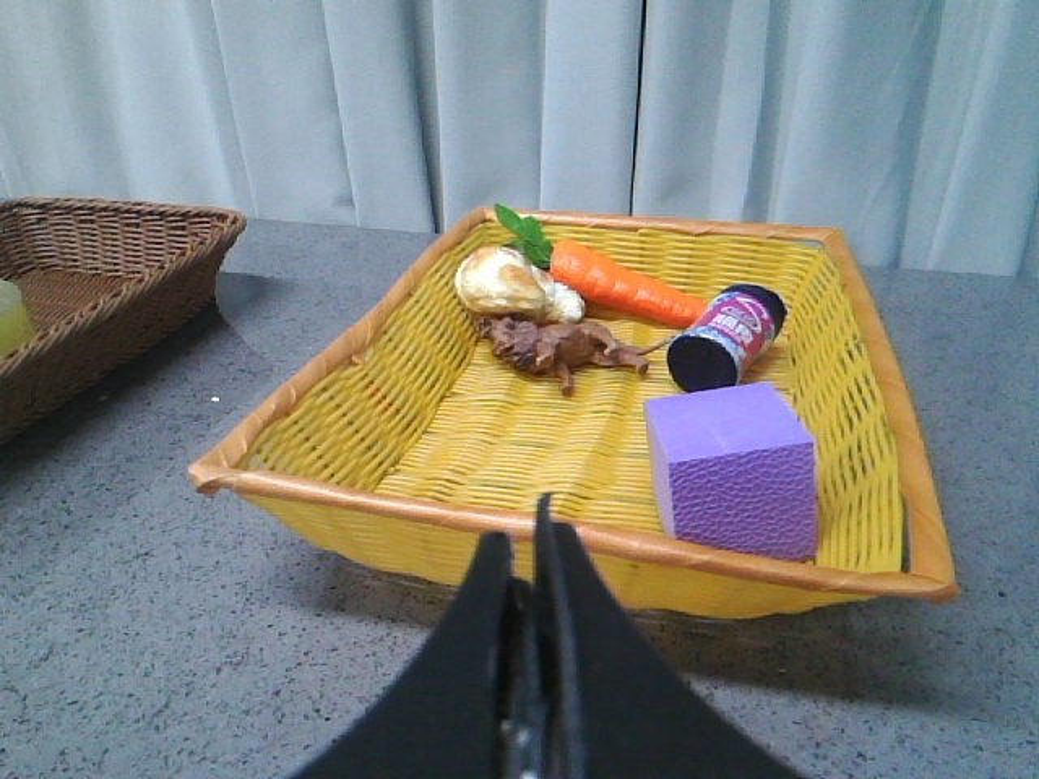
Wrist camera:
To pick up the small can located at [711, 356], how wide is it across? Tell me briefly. Close to 4.2 cm.
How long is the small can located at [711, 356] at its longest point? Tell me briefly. I'd say 8.8 cm.
